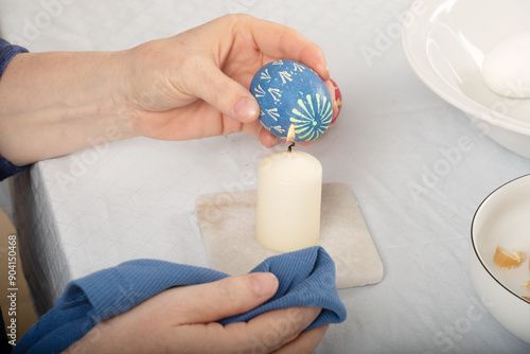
> How far off is the beige paper mat from whoever took this picture? No need to be exact.
22in
> How far off is the white candle from whoever took this picture? No need to be exact.
21in
> How far off is the blue easter egg near (292,100) from whoever took this picture? No need to be exact.
21in
> How far off is the point at (81,59) from whoever took this picture? No need to be exact.
24in
> How far off is the point at (31,94) from whoever took this picture? No need to be exact.
24in
